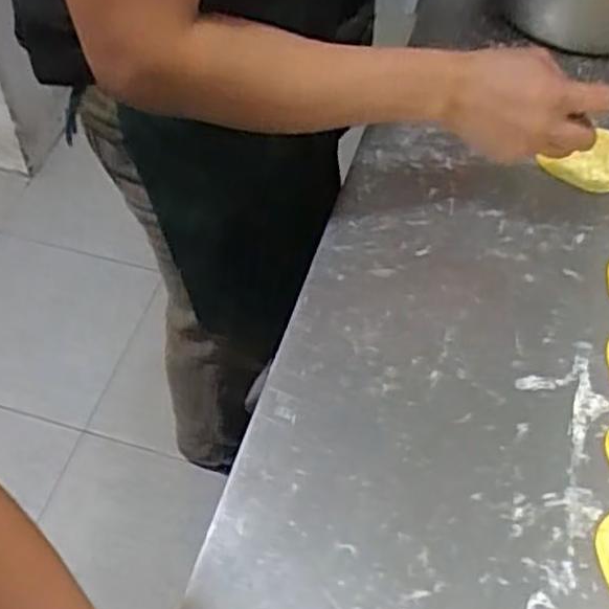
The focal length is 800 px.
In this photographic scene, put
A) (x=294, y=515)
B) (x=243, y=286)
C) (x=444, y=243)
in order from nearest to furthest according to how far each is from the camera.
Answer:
1. (x=294, y=515)
2. (x=444, y=243)
3. (x=243, y=286)

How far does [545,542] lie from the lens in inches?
20.80

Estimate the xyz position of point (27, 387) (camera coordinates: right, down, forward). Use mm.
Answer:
(-525, 161, 1507)

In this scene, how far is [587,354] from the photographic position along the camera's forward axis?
618 millimetres

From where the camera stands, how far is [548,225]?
2.279 feet

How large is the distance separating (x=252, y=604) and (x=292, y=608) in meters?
0.025

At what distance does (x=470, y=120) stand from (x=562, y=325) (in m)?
0.173

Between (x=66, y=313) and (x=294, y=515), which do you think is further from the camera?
(x=66, y=313)

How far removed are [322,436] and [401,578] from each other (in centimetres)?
11.5

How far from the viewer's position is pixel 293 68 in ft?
1.868

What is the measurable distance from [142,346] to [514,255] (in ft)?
3.208

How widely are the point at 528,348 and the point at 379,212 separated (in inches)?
6.93

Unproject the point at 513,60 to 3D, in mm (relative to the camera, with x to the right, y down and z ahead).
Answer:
(144, -167, 574)

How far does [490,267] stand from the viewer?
2.204ft

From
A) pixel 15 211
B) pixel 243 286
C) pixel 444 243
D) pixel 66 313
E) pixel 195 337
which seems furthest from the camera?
pixel 15 211

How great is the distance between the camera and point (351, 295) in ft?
2.115

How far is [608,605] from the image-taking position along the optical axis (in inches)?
19.88

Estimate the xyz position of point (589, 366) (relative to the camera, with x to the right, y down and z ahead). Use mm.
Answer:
(215, 49, 612)

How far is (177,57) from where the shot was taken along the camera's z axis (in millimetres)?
541

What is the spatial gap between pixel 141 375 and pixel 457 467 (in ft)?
3.317

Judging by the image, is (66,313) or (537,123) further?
(66,313)

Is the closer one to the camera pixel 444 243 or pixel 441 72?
pixel 441 72

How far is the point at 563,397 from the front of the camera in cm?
59.7
